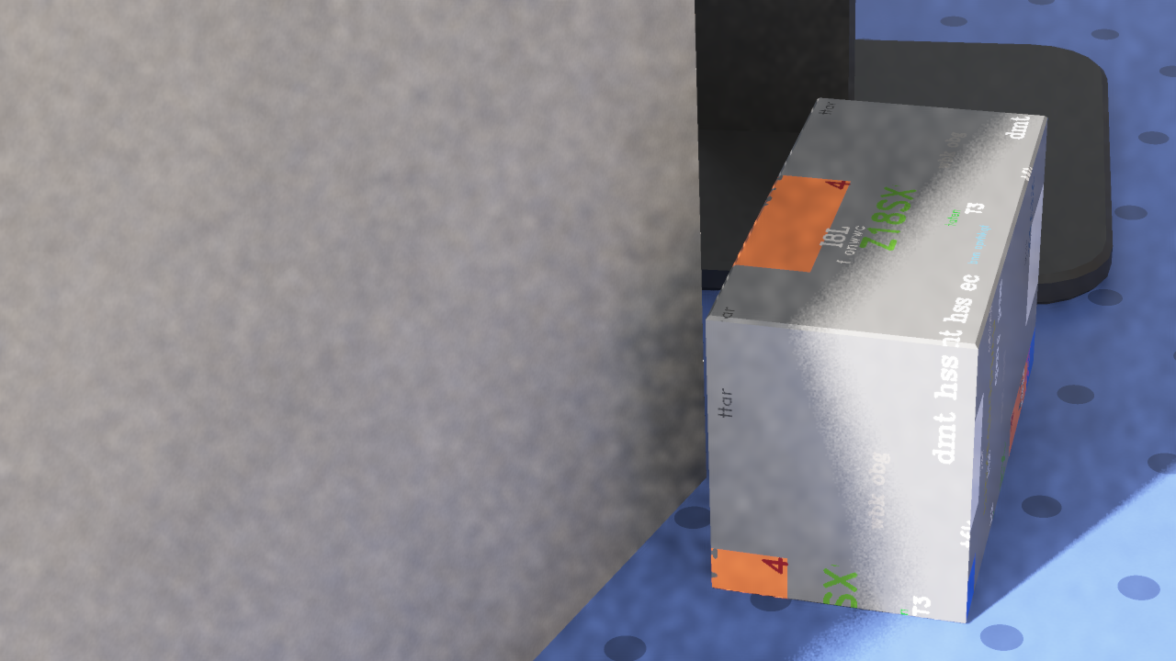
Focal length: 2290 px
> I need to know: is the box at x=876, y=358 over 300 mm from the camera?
Yes.
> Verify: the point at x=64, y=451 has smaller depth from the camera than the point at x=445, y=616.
Yes.
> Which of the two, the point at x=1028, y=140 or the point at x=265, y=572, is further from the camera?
point at x=1028, y=140
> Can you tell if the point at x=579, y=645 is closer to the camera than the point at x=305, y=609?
No.
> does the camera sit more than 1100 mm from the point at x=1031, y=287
No.
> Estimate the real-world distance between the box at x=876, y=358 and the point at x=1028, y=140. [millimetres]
106
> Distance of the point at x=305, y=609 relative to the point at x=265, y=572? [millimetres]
18
